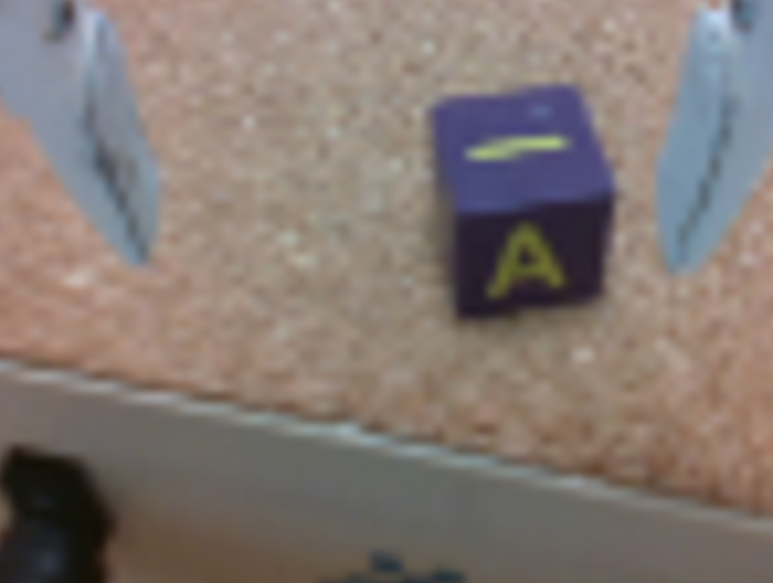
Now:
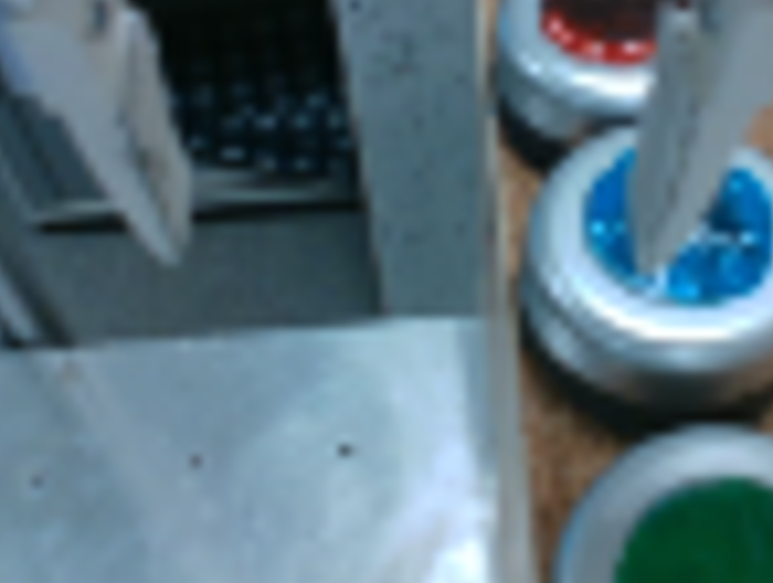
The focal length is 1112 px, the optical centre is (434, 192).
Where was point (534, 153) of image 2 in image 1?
out of view
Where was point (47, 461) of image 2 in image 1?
out of view
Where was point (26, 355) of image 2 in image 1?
out of view
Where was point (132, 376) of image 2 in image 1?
out of view
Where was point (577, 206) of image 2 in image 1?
out of view
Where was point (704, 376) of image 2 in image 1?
out of view
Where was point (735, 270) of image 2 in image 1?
out of view
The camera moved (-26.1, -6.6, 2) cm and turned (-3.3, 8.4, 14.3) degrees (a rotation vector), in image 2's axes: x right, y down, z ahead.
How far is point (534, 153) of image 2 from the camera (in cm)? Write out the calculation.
In image 1: out of view, so can't triangulate
Estimated depth ≈ 31.5 cm
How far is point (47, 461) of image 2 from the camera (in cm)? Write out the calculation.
In image 1: out of view, so can't triangulate
Estimated depth ≈ 75.0 cm
